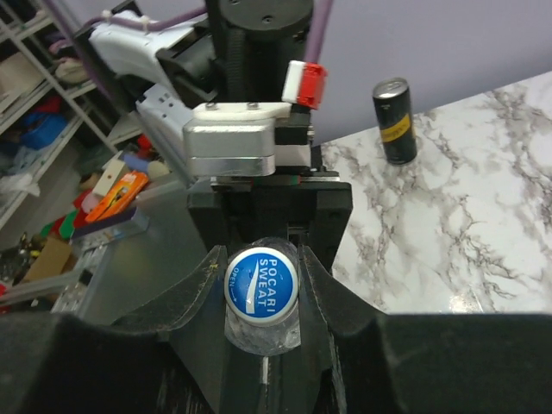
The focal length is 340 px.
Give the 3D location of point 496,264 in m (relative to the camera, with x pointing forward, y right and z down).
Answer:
(0.429, 0.279, 0.071)

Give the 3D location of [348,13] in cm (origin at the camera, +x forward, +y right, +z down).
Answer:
(59.1, 12.3, -34.4)

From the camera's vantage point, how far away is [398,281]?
467 mm

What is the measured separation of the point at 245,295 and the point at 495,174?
534 mm

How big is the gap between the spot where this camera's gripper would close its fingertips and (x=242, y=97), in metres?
0.12

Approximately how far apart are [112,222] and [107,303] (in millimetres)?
193

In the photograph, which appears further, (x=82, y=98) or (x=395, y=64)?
(x=82, y=98)

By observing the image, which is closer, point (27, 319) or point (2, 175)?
point (27, 319)

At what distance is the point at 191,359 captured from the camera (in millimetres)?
66

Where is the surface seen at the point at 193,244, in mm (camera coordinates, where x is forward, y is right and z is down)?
(689, -172, 73)

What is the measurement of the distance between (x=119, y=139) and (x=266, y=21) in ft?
7.95

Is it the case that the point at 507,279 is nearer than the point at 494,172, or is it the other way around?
the point at 507,279

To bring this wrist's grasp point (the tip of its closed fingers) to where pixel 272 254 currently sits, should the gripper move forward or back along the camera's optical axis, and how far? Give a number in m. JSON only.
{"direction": "back", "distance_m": 0.026}

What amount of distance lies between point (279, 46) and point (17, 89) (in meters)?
2.48

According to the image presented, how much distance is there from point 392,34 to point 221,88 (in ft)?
1.58

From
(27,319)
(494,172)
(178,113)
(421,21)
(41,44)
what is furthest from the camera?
(41,44)

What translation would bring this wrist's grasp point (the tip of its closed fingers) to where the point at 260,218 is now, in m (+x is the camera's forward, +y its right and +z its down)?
(0.085, -0.006, -0.013)

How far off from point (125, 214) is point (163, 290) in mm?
246

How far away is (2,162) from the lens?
2103 mm

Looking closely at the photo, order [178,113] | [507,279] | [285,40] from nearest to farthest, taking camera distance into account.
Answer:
1. [285,40]
2. [507,279]
3. [178,113]

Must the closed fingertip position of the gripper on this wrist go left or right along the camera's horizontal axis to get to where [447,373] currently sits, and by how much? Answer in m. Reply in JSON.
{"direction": "right", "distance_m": 0.021}

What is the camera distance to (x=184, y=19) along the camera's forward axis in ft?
1.06

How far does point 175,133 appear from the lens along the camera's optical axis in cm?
47.8

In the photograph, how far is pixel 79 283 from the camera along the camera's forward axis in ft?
2.47

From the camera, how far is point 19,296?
0.85 meters

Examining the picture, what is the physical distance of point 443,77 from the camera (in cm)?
66.5

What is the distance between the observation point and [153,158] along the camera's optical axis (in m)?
2.18
